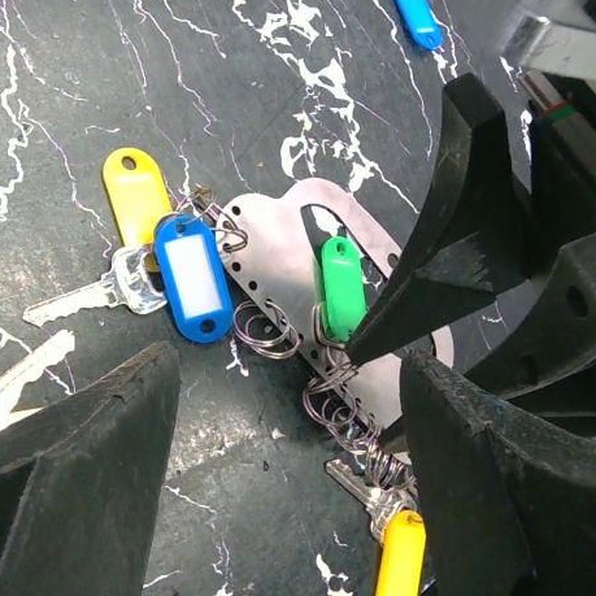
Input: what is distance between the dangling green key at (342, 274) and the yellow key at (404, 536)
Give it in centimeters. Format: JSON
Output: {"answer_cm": 11.9}
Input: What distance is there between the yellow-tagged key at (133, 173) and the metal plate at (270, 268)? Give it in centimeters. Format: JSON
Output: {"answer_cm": 6.7}
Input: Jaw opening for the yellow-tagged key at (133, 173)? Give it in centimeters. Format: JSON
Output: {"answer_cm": 2.1}
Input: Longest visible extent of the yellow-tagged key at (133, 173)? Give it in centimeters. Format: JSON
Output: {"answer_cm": 3.7}
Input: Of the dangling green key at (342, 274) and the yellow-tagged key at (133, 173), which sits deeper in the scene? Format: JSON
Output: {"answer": "dangling green key"}
